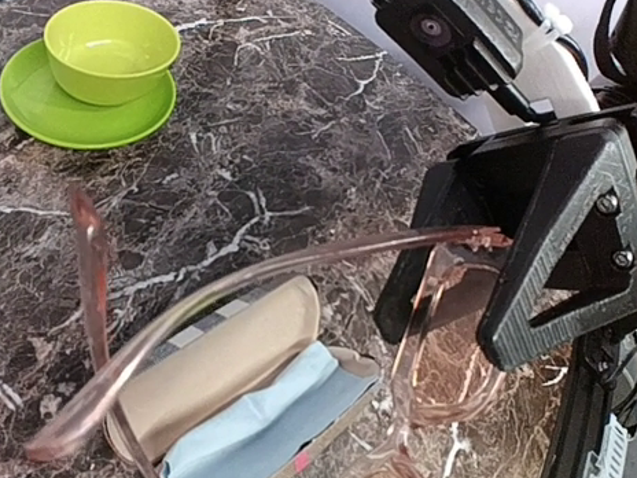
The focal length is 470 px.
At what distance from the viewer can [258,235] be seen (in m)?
0.356

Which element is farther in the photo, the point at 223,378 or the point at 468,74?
the point at 223,378

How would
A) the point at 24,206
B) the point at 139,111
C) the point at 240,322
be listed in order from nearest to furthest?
1. the point at 240,322
2. the point at 24,206
3. the point at 139,111

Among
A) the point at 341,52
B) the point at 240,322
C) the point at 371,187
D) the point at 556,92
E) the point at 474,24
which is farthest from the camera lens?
the point at 341,52

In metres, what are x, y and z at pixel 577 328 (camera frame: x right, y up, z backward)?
(0.082, -0.027, -0.132)

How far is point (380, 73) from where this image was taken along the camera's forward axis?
23.46 inches

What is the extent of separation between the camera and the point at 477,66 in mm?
151

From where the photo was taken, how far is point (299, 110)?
0.470 m

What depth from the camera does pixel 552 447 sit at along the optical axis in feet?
1.227

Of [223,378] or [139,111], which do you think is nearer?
[223,378]

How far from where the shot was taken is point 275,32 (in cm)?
54.3

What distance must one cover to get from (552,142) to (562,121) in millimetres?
21

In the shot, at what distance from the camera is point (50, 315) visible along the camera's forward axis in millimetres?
250

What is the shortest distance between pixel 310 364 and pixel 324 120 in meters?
0.275

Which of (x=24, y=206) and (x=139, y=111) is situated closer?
(x=24, y=206)

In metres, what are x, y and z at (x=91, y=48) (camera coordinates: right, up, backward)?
(-0.195, 0.169, -0.356)

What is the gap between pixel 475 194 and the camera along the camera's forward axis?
0.611 feet

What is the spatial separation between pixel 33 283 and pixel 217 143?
0.196 meters

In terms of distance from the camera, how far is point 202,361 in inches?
9.57

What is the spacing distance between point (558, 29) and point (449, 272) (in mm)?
99

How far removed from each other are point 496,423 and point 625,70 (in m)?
0.295

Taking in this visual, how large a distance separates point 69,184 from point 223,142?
5.47 inches

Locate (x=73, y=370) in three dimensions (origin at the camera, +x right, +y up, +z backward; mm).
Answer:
(-141, -74, -239)
